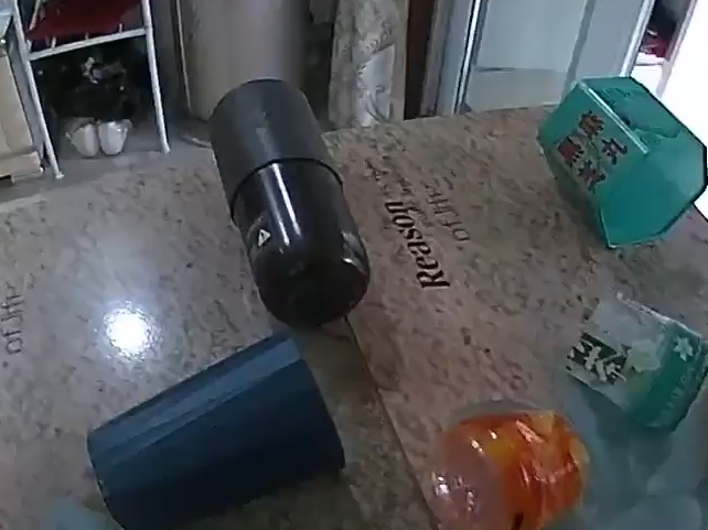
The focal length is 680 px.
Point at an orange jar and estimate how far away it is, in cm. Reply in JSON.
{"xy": [510, 475], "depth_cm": 29.9}
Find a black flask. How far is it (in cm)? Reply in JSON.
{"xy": [289, 203], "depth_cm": 38.1}
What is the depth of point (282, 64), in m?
1.583
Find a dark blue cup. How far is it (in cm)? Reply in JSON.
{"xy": [214, 436], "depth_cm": 29.8}
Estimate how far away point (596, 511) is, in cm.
36.2
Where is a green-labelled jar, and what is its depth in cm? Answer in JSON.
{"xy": [642, 363], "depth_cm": 35.6}
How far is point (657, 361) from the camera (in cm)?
35.3
